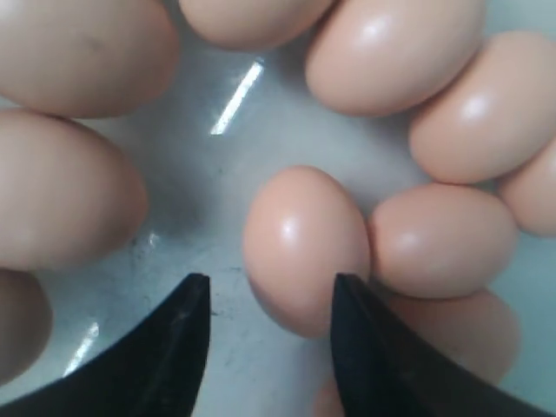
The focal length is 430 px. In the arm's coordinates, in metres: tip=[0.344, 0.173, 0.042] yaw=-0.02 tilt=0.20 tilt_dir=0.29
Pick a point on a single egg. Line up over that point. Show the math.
Single egg: pixel (305, 247)
Spot straight below the gripper: (269, 291)
Error right in the picture: about 0.010 m
Error up in the picture: about 0.013 m
Picture right, in the arm's axes = (cos(yaw), sin(yaw)) = (cos(-0.02), sin(-0.02)) = (1.000, -0.020)
Picture up, in the arm's axes = (-sin(yaw), cos(yaw)) = (0.020, 1.000)
Move = error right * picture right + error up * picture up = 0.010 * (1.000, -0.020) + 0.013 * (0.020, 1.000) = (0.010, 0.013) m
New position = tip + move = (0.344, 0.173) + (0.010, 0.013) = (0.354, 0.186) m
Length of the move = sqrt(0.010^2 + 0.013^2) = 0.016 m
Lined up to begin with (within 0.02 m)? 0.016 < 0.02, so yes
